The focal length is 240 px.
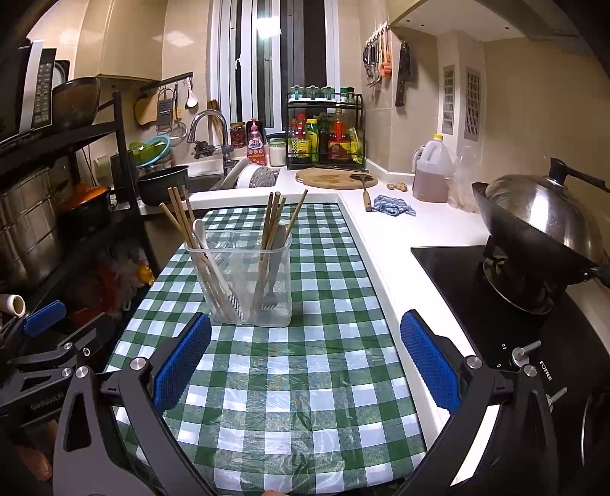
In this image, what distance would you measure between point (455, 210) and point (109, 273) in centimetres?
132.0

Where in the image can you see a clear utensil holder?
(249,282)

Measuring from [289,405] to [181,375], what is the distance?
0.783ft

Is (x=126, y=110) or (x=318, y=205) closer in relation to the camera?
(x=318, y=205)

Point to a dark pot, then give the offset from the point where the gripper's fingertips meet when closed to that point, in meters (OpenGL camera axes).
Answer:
[162,183], offset (-0.508, 0.271, -0.570)

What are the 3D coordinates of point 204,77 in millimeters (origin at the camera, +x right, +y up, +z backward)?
(-582, 1001, -996)

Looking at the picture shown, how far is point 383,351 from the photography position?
32.1cm

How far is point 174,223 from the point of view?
0.952 ft

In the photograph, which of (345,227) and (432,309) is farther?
(345,227)

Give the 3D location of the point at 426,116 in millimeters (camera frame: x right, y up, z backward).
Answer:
(491, 536, -739)

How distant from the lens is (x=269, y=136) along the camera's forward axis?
1238 millimetres

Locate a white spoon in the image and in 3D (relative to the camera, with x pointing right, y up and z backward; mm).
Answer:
(202, 237), at (-152, 19, -324)

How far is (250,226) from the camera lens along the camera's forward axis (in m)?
0.701

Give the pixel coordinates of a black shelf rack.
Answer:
[121,141]

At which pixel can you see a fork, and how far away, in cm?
(270, 294), 34.7 cm

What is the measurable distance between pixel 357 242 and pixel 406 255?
0.135m

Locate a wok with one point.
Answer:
[533, 225]

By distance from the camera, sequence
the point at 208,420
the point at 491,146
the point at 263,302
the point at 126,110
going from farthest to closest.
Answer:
1. the point at 126,110
2. the point at 491,146
3. the point at 263,302
4. the point at 208,420

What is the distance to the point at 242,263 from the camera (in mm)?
318

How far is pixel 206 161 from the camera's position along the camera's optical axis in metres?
1.143

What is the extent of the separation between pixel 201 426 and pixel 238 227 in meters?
0.569

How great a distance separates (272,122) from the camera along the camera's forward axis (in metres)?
1.256

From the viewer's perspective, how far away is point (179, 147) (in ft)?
3.892
